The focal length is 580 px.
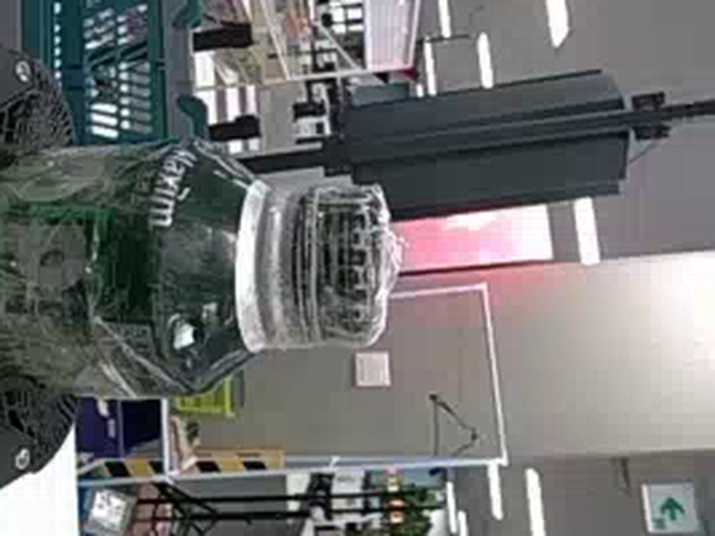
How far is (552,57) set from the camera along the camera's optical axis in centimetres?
456.1

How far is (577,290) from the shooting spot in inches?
88.58

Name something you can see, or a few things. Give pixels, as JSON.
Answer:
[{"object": "wrapped cap", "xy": [330, 266]}]

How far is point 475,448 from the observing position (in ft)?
7.152

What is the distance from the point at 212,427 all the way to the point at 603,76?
1786mm

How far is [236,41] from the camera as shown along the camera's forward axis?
1.843 meters

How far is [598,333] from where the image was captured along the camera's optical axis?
2232 millimetres

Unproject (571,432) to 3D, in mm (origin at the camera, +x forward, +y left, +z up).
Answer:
(2201, -757, -591)

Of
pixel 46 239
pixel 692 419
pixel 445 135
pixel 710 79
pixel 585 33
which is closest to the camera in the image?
pixel 46 239

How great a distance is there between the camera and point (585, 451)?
86.33 inches

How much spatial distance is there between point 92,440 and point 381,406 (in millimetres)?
1038

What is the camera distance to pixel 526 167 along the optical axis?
5.231ft

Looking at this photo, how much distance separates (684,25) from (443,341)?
1.968 metres

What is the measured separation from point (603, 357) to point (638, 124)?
996mm

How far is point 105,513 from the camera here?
2131mm

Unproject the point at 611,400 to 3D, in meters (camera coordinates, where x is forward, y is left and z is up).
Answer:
(2.206, -0.896, -0.473)

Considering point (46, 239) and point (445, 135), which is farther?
point (445, 135)

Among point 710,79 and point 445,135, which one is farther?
point 710,79
